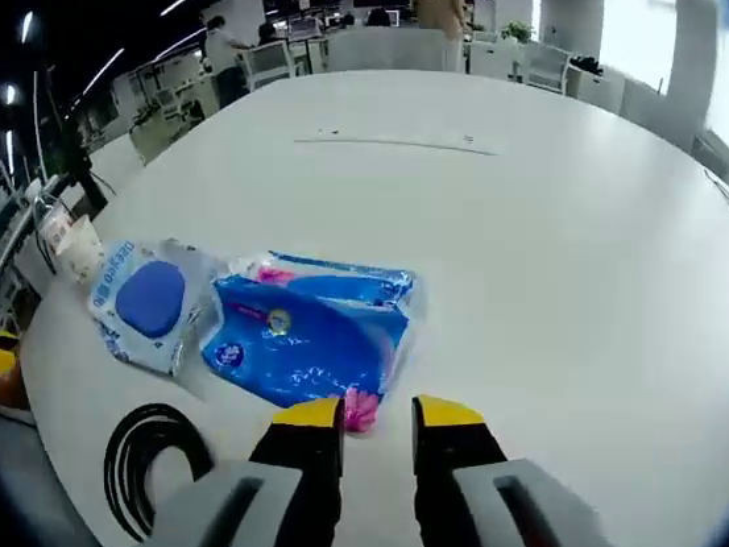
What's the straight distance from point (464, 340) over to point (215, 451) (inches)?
7.0 inches
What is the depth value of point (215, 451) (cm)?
13.2 centimetres
